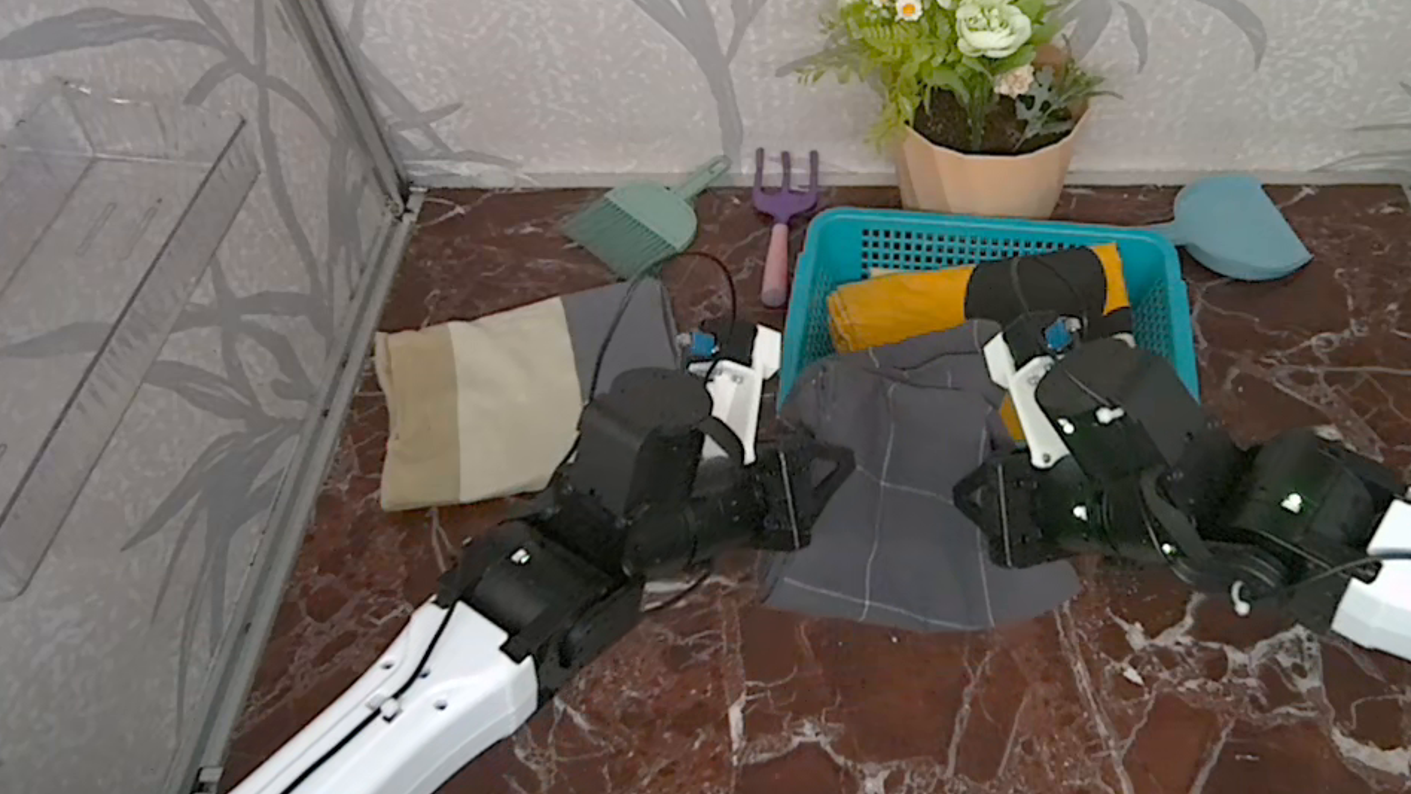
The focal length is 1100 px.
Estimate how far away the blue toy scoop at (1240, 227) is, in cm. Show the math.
Actual size ≈ 15.4 cm
Edge pixels: (1177, 191), (1303, 263)
Size in the image = √((1303 - 1177)² + (263 - 191)²) = 145 px
Distance = focal length · actual size / size in the image = 1100 · 15.4 / 145 = 116.8 cm
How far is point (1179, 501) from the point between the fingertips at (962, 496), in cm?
22.5
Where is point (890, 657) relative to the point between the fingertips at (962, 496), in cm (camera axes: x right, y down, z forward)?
-4.5, 16.2, 15.2
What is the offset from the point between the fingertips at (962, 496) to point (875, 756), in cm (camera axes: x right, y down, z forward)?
-5.8, 21.9, 9.9
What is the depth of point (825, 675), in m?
0.881
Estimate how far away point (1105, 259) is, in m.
1.033
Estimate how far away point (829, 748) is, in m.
0.848
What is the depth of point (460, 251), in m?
1.177
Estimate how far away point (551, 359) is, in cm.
105.9
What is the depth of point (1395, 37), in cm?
114.0
